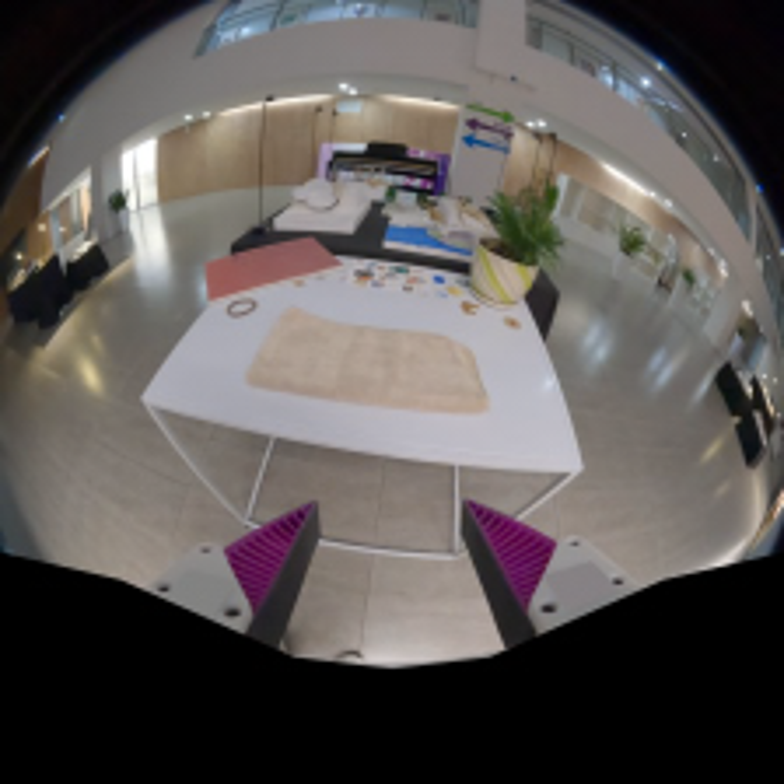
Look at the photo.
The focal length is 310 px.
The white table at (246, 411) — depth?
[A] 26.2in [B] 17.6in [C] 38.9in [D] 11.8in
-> B
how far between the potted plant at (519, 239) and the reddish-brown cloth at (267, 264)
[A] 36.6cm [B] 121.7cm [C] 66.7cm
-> C
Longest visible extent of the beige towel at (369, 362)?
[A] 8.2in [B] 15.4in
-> B
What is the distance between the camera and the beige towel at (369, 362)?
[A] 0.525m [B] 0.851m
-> A
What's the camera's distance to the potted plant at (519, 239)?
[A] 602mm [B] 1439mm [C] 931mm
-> A
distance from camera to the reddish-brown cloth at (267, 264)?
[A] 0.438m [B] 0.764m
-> B
